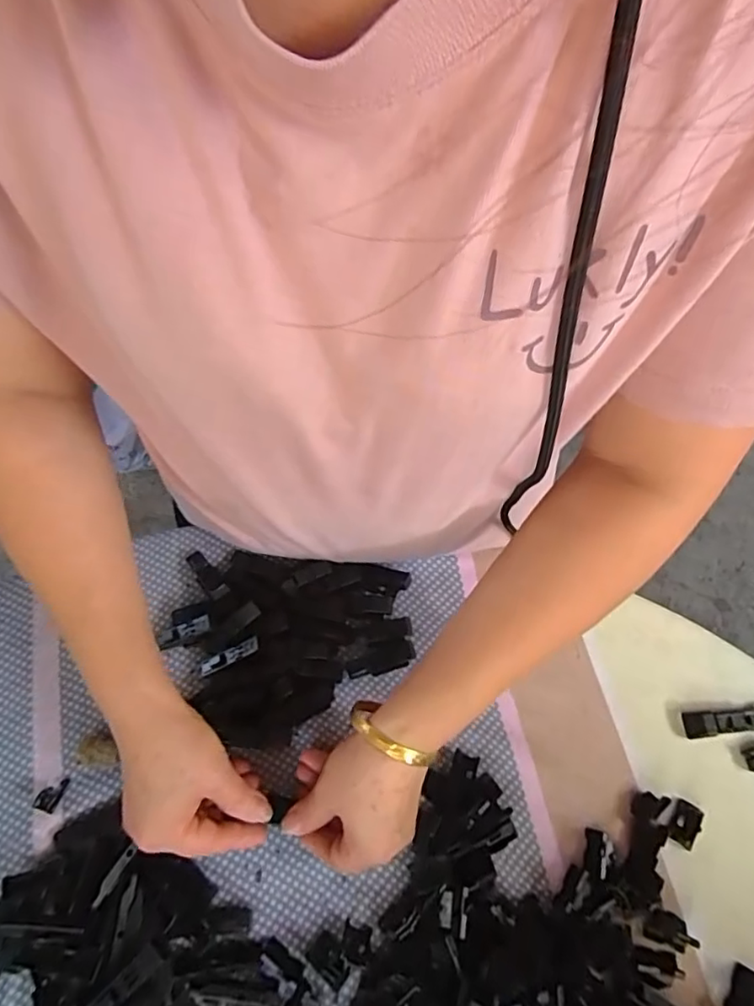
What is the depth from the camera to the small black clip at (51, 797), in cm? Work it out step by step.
Opposite edges: (67, 776), (44, 813)
Real span across the line of sight ≈ 2.9 cm
Apparent span = √((67 - 44)² + (813 - 776)²) = 44 px
Focal length ≈ 590 px
Distance = focal length · real span / apparent span = 590 · 2.9 / 44 = 38.9 cm
